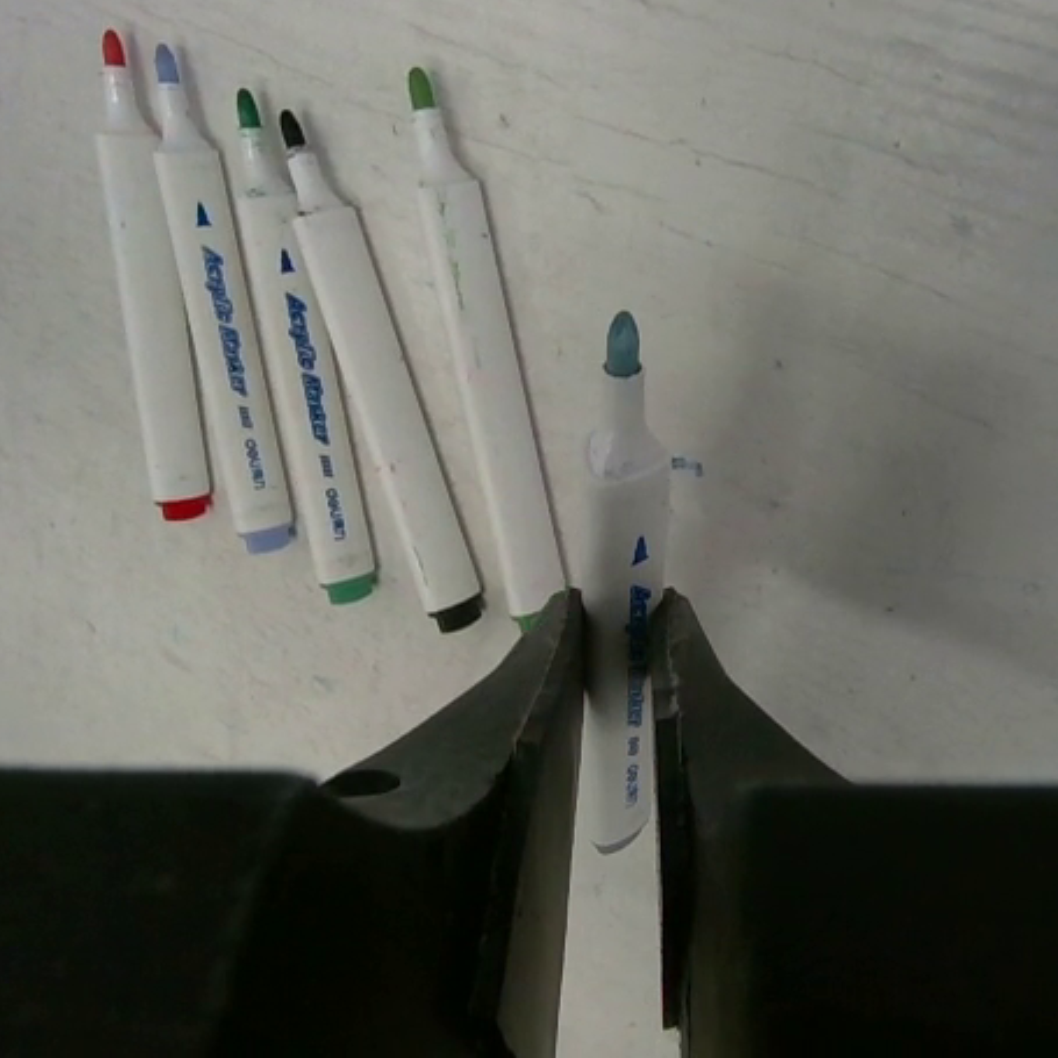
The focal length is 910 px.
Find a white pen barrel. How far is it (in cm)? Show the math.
Pixel: (389, 412)
Edge pixels: (322, 212), (452, 607)
Size in the image = sqrt((452 - 322)**2 + (607 - 212)**2) = 416 px
True size ~ 8.6 cm
Depth = focal length * true size / size in the image = 910 * 8.6 / 416 = 18.8 cm
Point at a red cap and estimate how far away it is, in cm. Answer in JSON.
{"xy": [177, 510], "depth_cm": 23.0}
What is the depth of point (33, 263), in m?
0.235
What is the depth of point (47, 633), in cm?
29.6
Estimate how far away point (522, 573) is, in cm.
19.0
